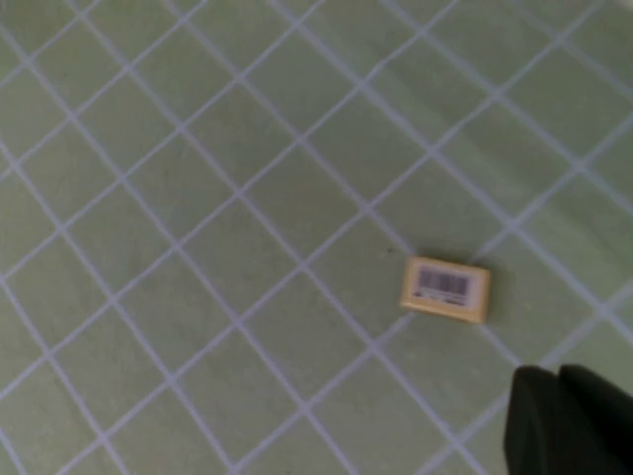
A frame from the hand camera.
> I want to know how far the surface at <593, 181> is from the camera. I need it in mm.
249 mm
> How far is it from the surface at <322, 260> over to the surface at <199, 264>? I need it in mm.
58 mm
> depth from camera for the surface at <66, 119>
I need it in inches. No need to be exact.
12 in
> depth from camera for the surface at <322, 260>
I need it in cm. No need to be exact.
26 cm
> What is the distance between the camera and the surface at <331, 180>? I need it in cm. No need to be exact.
27 cm
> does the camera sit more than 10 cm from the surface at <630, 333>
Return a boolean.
true
